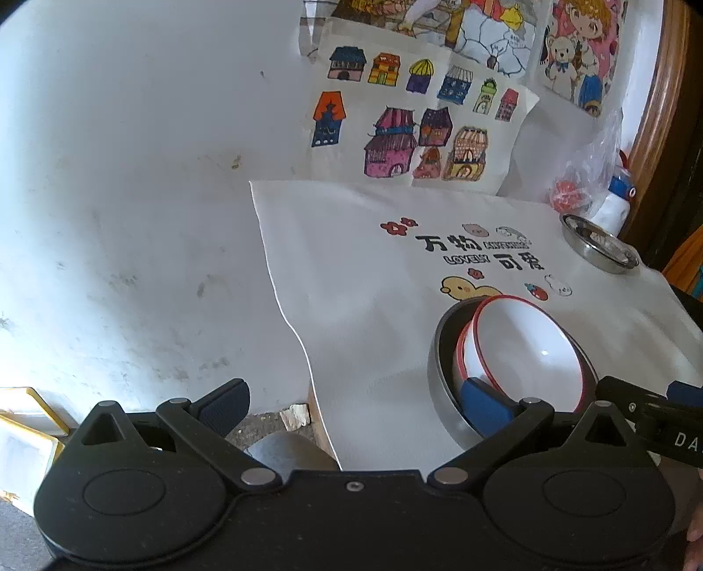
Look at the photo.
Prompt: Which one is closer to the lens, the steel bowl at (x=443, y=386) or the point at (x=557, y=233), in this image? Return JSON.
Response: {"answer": "steel bowl at (x=443, y=386)"}

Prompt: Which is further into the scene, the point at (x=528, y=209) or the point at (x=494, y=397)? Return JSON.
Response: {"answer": "point at (x=528, y=209)"}

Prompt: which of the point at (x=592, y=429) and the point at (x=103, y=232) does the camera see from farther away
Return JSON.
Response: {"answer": "point at (x=103, y=232)"}

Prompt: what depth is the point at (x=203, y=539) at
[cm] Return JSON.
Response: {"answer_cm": 4.0}

